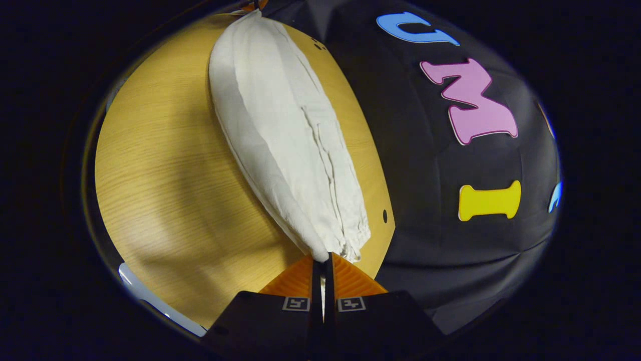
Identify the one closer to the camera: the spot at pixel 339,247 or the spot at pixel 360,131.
The spot at pixel 339,247.

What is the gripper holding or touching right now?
end of a white cloth

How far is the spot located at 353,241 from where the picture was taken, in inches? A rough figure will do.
Roughly 12 inches.

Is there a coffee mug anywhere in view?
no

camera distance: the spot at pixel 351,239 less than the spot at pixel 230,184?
Nope.

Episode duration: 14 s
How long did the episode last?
14 s

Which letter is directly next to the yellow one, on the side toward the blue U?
the pink M

